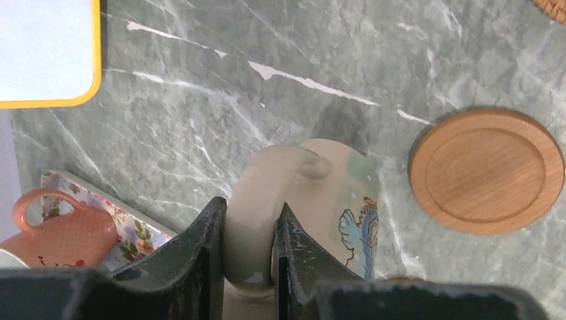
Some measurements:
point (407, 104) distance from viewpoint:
10 inches
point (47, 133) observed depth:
15 inches
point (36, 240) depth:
13 inches
